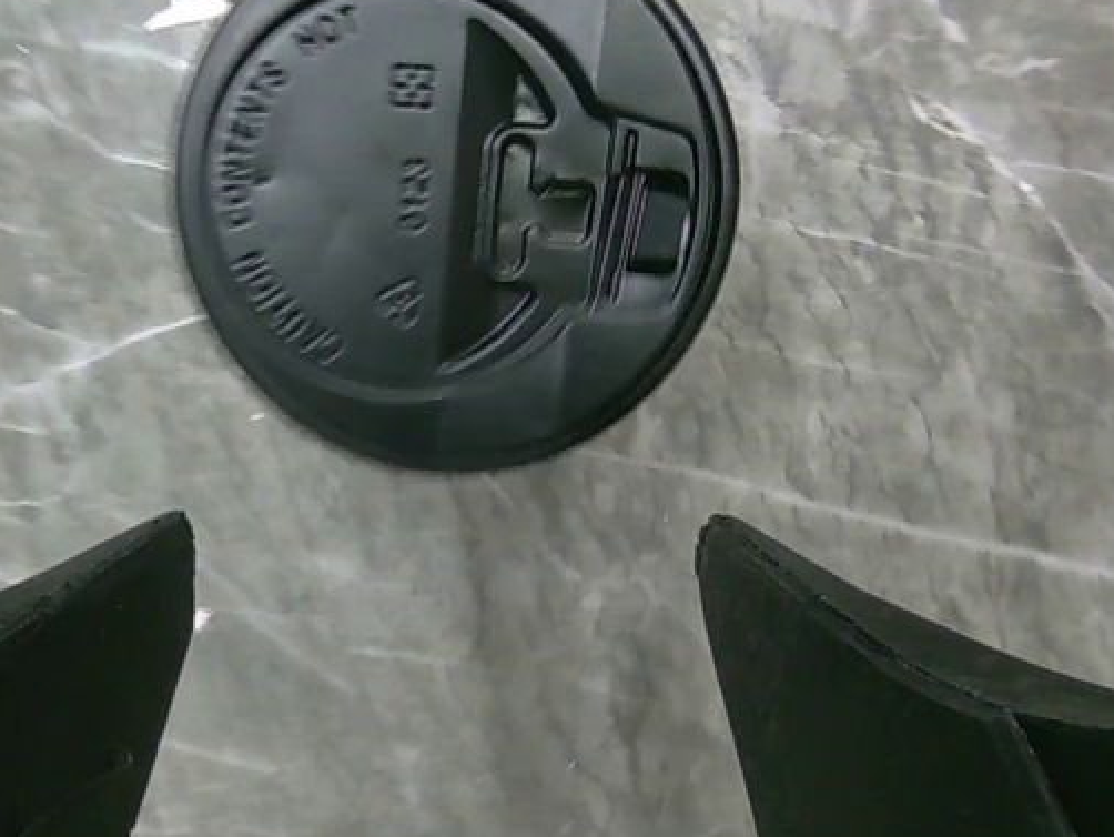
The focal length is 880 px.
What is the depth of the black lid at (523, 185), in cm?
13.2
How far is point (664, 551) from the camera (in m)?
0.260
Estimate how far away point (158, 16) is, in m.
0.237
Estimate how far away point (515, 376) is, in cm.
13.3
